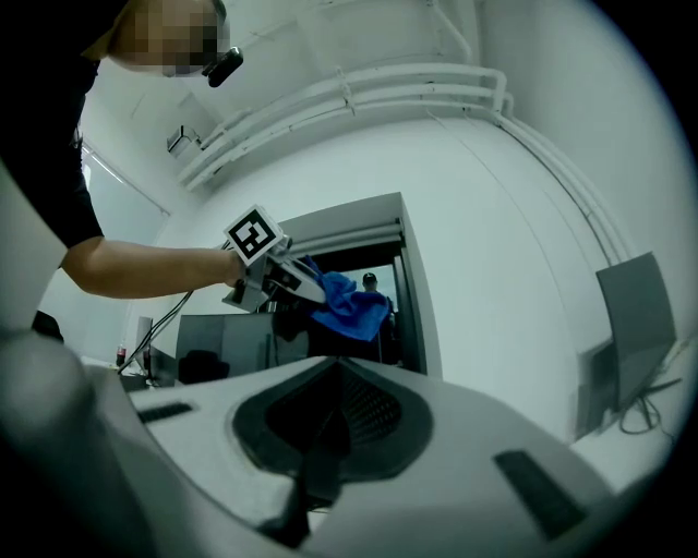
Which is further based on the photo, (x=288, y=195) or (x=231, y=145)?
(x=231, y=145)

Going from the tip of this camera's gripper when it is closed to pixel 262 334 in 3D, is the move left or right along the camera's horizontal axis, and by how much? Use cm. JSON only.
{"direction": "left", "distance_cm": 14.5}

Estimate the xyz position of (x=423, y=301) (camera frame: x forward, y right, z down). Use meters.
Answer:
(0.567, 0.301, 0.086)

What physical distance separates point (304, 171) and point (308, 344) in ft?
3.85

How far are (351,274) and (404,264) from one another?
293 mm

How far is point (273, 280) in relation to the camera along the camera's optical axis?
236 millimetres

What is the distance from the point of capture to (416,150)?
79.1cm

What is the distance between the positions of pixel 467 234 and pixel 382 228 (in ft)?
1.38

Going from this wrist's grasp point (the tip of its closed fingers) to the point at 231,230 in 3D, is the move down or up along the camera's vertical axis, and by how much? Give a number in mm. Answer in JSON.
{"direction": "up", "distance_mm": 119}

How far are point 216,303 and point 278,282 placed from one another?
1.06 m

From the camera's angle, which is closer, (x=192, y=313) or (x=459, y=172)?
(x=459, y=172)

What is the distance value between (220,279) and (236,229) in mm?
87

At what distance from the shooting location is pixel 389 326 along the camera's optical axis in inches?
29.54

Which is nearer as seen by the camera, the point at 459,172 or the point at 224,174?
the point at 459,172

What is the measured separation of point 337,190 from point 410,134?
0.77m

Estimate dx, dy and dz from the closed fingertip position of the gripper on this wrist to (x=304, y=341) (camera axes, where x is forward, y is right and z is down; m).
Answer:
(0.154, -0.054, 0.053)

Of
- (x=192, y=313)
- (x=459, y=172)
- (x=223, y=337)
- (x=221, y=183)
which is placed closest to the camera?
(x=223, y=337)

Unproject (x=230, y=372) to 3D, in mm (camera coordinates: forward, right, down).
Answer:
(278, -231, 196)

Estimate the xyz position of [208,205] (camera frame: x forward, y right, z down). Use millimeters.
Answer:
(1515, -1538, -844)

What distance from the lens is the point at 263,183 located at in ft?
3.85

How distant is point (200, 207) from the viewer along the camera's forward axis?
5.335 feet

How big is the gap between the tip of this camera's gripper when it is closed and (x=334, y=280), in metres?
0.17

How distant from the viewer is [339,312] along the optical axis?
0.804 feet

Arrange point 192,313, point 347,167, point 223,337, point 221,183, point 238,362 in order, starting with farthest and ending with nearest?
1. point 221,183
2. point 192,313
3. point 347,167
4. point 223,337
5. point 238,362

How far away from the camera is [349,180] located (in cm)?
81.5

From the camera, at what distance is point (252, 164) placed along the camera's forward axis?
1614 mm

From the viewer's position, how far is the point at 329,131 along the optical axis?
132.2cm
